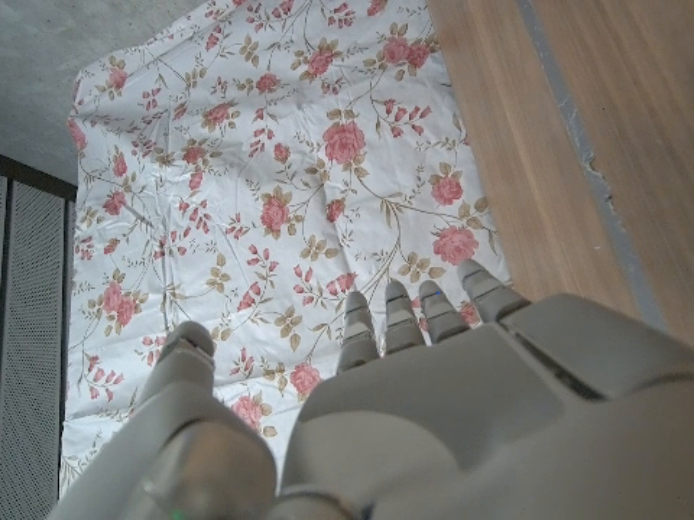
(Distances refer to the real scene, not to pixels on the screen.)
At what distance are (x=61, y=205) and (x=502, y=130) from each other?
5.851 feet

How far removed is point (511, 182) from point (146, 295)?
668mm

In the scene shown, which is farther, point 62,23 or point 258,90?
point 62,23

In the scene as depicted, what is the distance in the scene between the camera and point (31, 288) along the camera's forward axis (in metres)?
1.247

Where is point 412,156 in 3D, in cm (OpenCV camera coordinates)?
(11.4, -16.4, 55.7)

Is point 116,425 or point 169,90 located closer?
point 116,425

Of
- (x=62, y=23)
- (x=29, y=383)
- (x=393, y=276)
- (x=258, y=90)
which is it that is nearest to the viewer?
(x=393, y=276)

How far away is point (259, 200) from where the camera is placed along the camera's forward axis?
2.043ft

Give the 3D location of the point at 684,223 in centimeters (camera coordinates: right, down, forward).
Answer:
(16.2, -1.6, 14.9)

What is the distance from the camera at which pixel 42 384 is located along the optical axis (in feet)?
3.900

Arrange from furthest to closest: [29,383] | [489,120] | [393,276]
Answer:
[29,383] → [393,276] → [489,120]

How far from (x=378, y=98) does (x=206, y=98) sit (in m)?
0.415

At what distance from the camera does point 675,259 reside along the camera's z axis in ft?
0.524

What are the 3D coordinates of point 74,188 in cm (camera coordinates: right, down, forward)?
(-123.8, -29.8, 151.4)

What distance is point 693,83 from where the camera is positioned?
0.131 metres

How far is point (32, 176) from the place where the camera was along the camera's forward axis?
1.373m

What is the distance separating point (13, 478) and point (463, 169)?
157.7cm

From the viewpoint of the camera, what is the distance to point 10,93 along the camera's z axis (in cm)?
108.1

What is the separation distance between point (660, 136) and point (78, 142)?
1.103 m

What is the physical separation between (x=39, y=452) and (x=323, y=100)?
4.721 feet

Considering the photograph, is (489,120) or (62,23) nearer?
(489,120)

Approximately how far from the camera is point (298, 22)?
0.705m

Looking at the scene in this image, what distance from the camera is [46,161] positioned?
136.3 cm
